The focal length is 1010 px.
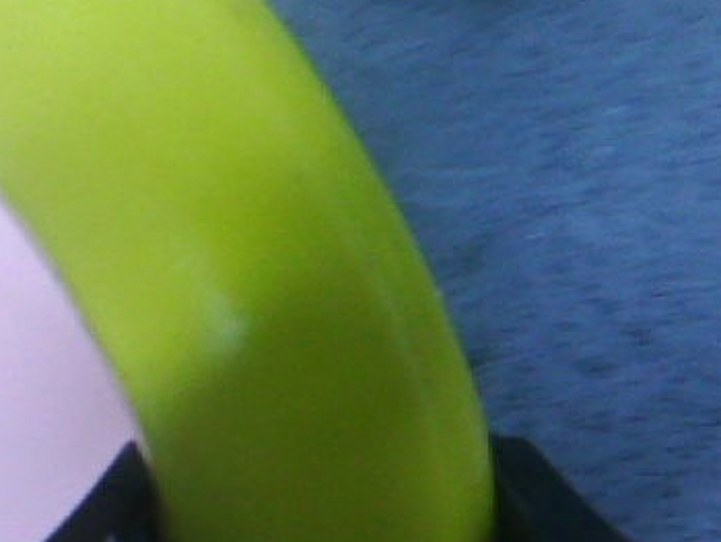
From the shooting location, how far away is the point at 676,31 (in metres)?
0.235

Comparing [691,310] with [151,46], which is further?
[691,310]

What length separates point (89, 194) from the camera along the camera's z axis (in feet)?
0.290

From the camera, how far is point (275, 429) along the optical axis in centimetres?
8.9

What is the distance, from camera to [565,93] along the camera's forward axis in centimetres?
23.1

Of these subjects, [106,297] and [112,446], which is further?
[112,446]

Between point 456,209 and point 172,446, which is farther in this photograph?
point 456,209

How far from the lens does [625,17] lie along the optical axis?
23.5 cm

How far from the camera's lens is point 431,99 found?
23.0 centimetres

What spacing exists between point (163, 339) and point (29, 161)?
0.020 m

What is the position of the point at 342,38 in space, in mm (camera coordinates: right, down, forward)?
(-4, -53, 233)

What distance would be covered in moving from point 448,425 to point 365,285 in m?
0.015

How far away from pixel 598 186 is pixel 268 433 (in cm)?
15.5

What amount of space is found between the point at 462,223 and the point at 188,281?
0.466ft

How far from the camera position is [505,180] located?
22.7cm

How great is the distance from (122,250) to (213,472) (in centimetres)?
2.1

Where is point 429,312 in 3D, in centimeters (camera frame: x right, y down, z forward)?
(0.6, 0.4, 9.3)

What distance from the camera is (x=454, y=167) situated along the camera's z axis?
0.227 meters

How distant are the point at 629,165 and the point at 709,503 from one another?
0.243 ft

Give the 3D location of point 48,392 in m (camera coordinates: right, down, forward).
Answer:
(-0.066, 0.026, 0.212)

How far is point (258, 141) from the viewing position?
8.9 cm
